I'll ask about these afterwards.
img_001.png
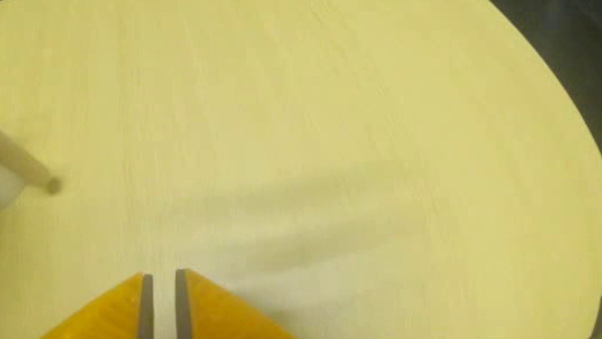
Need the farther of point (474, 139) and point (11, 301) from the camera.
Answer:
point (474, 139)
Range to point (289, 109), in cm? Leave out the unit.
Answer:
34
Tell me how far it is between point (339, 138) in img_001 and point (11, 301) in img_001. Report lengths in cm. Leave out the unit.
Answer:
33
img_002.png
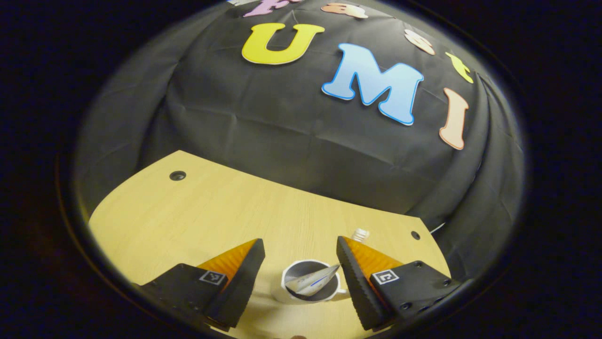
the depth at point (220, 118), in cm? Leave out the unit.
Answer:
55
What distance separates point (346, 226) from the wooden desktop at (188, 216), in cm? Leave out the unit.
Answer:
42
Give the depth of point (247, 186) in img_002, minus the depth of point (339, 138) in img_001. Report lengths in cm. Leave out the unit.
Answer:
12
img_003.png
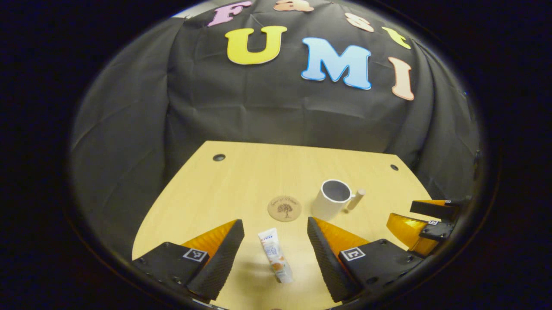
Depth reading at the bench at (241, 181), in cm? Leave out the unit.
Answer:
46
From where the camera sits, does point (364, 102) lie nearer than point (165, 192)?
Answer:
no
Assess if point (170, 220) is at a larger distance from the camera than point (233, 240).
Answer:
yes
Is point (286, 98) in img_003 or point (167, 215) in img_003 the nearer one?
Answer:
point (167, 215) in img_003
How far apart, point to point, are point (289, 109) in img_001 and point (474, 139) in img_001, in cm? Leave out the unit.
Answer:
19
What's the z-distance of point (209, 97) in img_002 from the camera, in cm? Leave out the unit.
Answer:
50
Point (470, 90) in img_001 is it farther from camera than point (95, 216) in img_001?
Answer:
yes
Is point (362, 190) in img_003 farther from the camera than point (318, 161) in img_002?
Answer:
no
